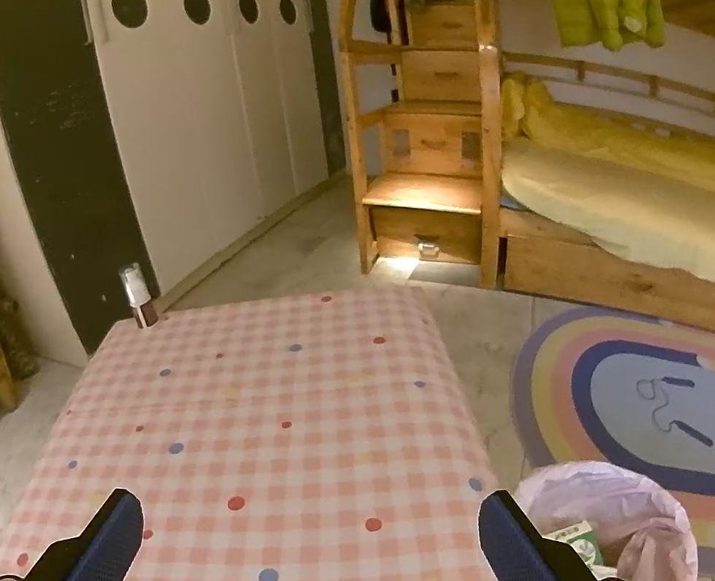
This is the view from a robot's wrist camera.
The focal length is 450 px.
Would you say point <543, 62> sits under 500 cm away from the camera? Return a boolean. true
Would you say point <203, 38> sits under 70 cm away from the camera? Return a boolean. false
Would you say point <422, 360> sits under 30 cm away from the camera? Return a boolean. false
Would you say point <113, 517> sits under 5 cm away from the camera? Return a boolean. false
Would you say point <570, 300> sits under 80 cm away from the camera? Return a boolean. false
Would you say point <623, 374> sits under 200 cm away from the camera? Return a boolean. true
